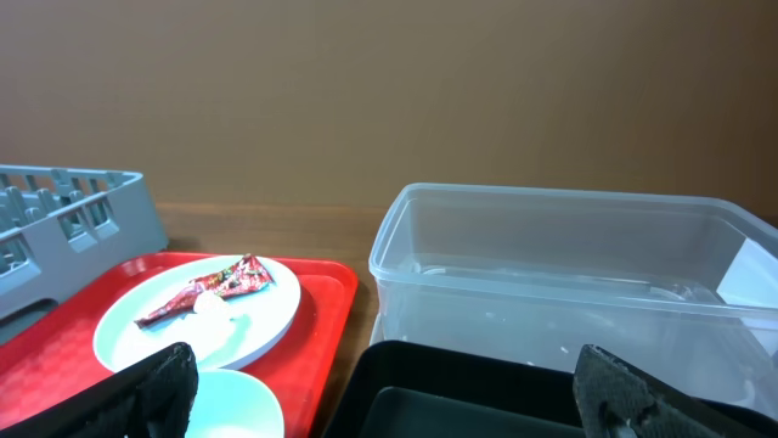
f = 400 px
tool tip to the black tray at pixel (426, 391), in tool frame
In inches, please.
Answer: right 1.2, down 7.0, forward 6.0
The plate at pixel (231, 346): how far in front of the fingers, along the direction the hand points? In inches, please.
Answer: 7.7
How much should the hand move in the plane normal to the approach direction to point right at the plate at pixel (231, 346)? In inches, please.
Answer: left 5.4, down 6.9
